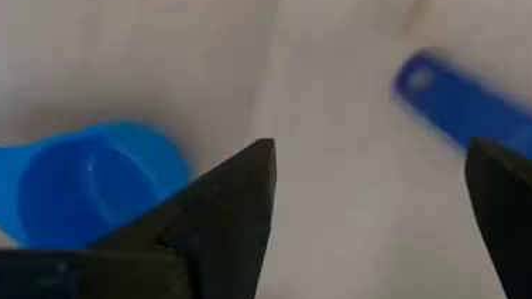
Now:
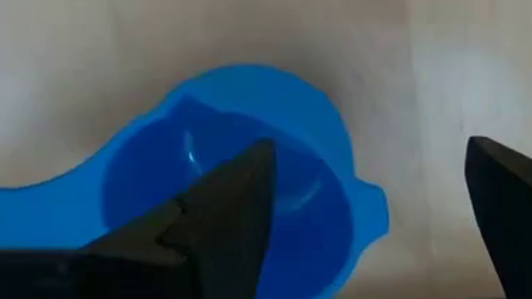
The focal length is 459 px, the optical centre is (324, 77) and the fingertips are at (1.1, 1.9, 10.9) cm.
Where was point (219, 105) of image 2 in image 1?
[119, 143]
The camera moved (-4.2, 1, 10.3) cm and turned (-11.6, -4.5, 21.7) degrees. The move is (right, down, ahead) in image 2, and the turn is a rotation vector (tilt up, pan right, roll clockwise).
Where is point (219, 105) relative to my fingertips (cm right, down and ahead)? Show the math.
Same point in image 1: (119, 143)
Lens distortion: small
With the camera's turn undone = (119, 143) rotated by (11.6, 4.5, -21.7) degrees = (184, 112)
Shift in x = 184 - 219 = -35 px
Pixels from centre = 184 - 324 = -140 px
Depth = (focal length * move right - pixels from centre * move ahead) / shift = (459 * (-4.2) - (-140) * 10.3) / (-35) = (-1927.8 - (-1442)) / (-35) = -485.8 / (-35) = 13.9 cm
Right of the camera = (x - centre x) * depth / focal length = (219 - 324) * 13.9 / 459 = -3.2 cm
Down from the camera = (y - centre y) * depth / focal length = (105 - 77) * 13.9 / 459 = 0.8 cm
Offset = (right, down, depth) - fingertips = (-3.2, 0.8, 13.9) - (1.1, 1.9, 10.9) = (-4.3, -1.1, 3.0) cm
Between the fingers? no
